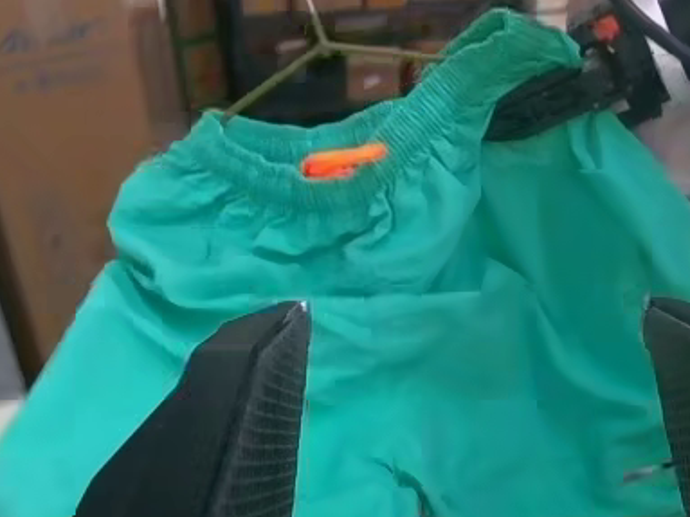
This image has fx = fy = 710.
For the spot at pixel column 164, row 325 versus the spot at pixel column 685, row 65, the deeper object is the spot at pixel column 164, row 325.
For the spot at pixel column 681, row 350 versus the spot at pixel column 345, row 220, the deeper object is the spot at pixel column 345, row 220.
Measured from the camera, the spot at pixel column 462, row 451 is 360 millimeters away.
